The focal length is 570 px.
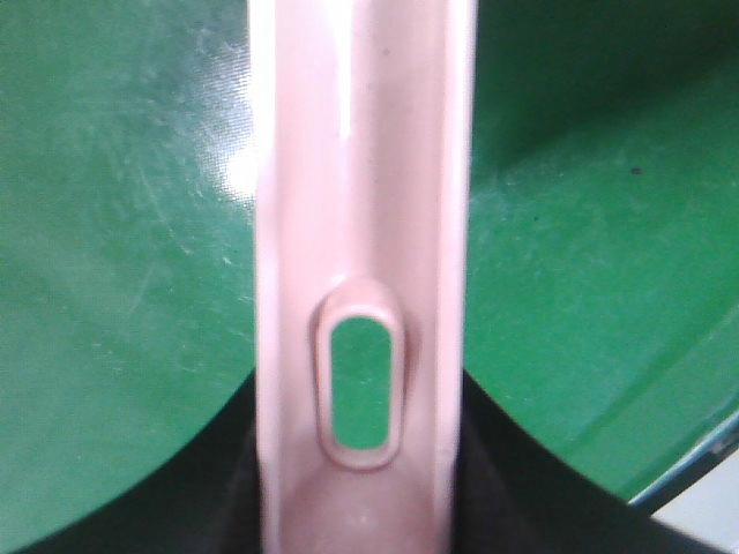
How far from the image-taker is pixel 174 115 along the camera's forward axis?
0.588ft

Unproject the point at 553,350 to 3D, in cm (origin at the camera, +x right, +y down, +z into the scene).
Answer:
(7.3, 3.6, 20.8)

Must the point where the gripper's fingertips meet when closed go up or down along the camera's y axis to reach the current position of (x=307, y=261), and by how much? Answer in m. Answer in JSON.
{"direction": "up", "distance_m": 0.028}

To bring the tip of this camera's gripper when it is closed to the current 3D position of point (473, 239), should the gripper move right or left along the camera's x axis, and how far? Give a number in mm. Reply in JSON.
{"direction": "right", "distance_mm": 40}

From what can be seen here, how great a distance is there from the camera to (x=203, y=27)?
0.538 feet

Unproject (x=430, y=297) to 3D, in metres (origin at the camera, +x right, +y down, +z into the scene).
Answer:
(0.013, 0.008, 0.101)

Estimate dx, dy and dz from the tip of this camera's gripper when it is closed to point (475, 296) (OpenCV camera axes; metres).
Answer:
(0.042, -0.014, 0.080)

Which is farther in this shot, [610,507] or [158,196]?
[158,196]

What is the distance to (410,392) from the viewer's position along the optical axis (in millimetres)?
99

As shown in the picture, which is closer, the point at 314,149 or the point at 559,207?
the point at 314,149

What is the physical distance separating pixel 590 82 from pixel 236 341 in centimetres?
15.4

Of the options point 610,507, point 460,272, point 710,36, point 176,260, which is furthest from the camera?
point 176,260

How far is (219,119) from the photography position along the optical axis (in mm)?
178

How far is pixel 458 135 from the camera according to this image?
99 mm

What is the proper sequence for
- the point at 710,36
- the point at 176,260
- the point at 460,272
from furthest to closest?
the point at 176,260, the point at 710,36, the point at 460,272

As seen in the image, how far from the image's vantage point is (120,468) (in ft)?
0.899

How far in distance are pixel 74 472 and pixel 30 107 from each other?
0.607 feet

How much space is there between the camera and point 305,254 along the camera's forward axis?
109mm

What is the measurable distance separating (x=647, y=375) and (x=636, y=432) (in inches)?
1.15

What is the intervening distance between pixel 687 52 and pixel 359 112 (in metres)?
0.100

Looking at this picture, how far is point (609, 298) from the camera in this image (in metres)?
0.195

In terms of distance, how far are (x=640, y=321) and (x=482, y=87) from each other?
0.100m

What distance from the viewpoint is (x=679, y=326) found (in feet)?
0.645

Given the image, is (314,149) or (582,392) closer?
(314,149)

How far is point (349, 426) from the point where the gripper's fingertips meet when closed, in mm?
112

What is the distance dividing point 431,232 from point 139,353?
0.173 metres

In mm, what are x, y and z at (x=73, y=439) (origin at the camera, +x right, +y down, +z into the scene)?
(-131, 87, 267)
